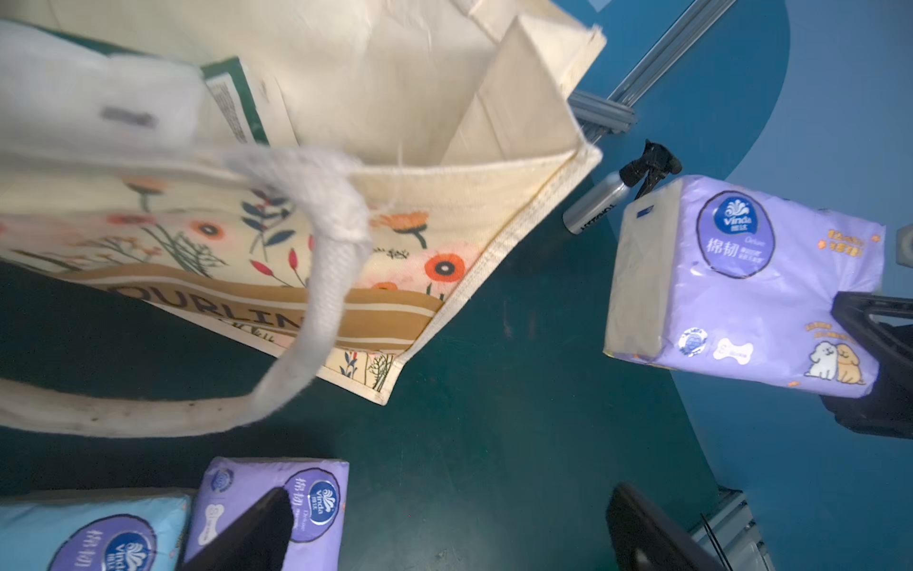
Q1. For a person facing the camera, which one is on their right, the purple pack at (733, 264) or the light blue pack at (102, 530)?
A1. The light blue pack

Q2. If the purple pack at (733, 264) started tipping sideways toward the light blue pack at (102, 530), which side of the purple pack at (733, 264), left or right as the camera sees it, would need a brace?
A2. Left

